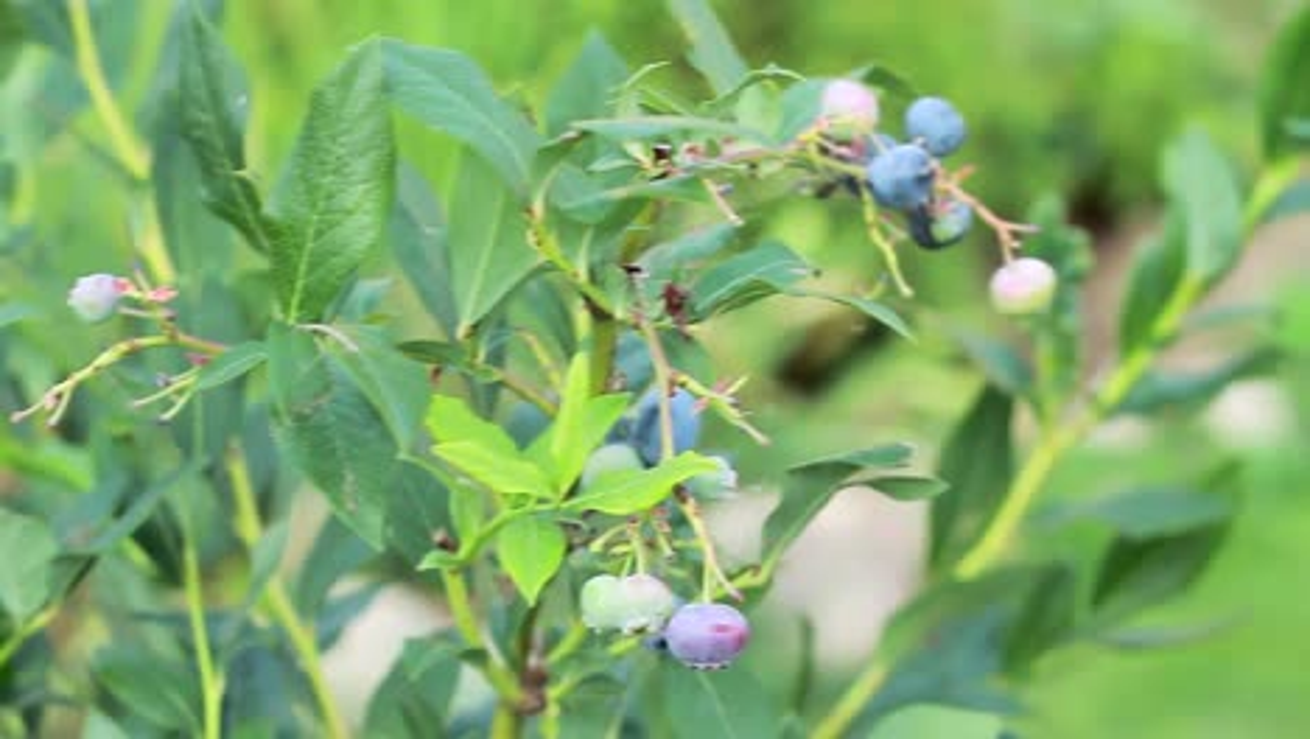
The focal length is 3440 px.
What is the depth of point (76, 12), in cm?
74.0
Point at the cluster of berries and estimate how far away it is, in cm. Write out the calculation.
Location: (645, 589)
Edges: (648, 393), (681, 662)
Size in pixels = sqrt((681 - 648)^2 + (662 - 393)^2) = 271 px
Actual size ≈ 4.2 cm
Distance from the camera = focal length * actual size / size in pixels = 3440 * 4.2 / 271 = 53.3 cm
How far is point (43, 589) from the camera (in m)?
0.616
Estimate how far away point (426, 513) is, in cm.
60.9
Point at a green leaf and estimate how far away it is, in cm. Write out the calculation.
Location: (334, 188)
Edges: (300, 320), (370, 43)
Size in pixels = sqrt((370 - 300)^2 + (320 - 43)^2) = 286 px
Actual size ≈ 4.5 cm
Distance from the camera = focal length * actual size / size in pixels = 3440 * 4.5 / 286 = 54.1 cm
